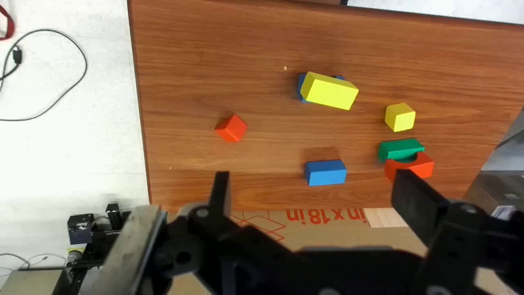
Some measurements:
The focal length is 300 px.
Would you mind estimating how wide the blue block near 324,172 is?
Answer:
About 3.9 cm
Quick one: is the yellow cube near 330,91 under 2 cm wide?
Answer:
No
Work out how far the yellow cube near 330,91 is from the camera's viewpoint.
Answer:
About 36.7 cm
What's the real length of the blue block near 324,172, longest dimension?
Answer:
About 6.9 cm
